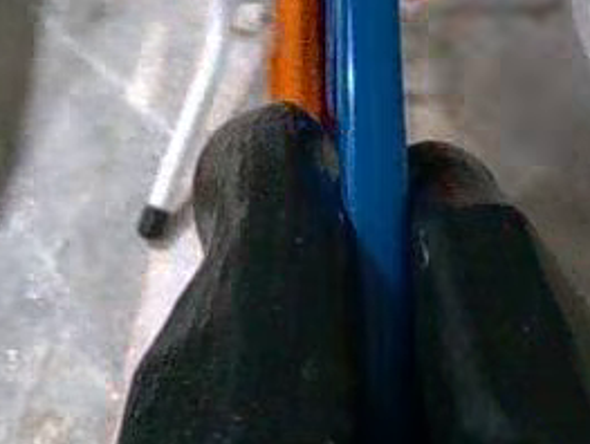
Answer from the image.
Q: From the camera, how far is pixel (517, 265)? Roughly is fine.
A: I'd estimate 7 cm.
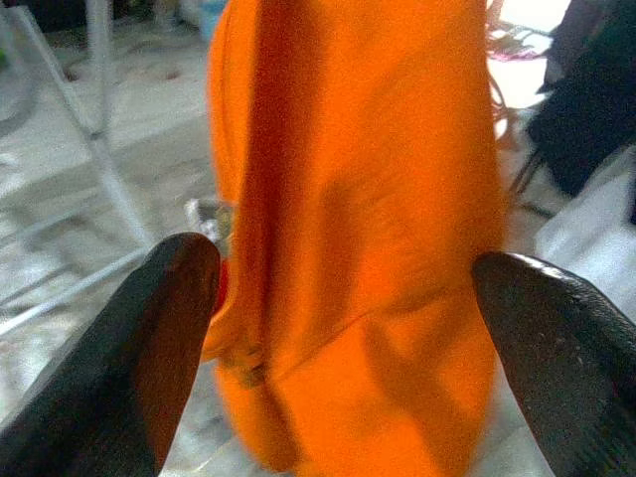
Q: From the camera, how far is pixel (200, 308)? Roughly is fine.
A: I'd estimate 8 cm.
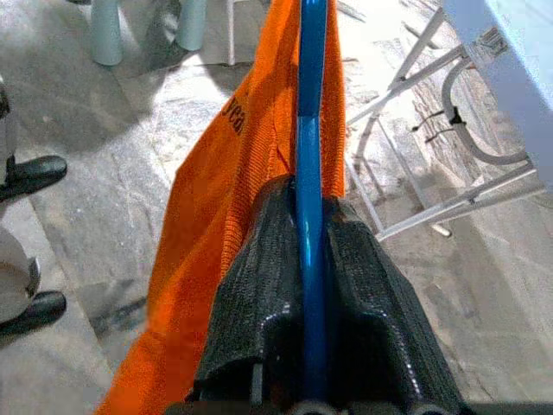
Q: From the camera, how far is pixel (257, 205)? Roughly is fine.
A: I'd estimate 9 cm.
